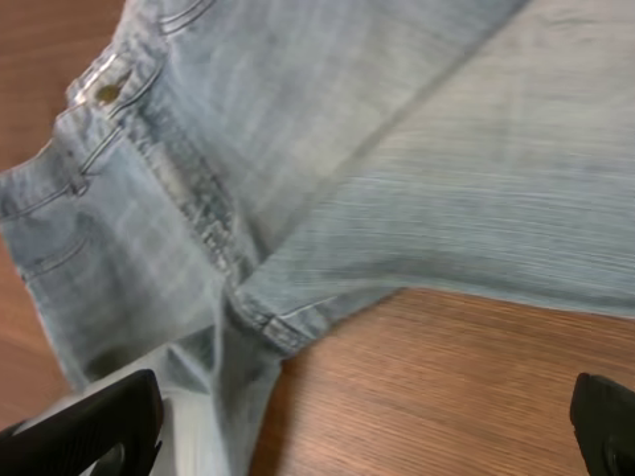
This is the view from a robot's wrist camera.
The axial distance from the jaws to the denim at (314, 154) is 194 millimeters.
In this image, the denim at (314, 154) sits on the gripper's left.
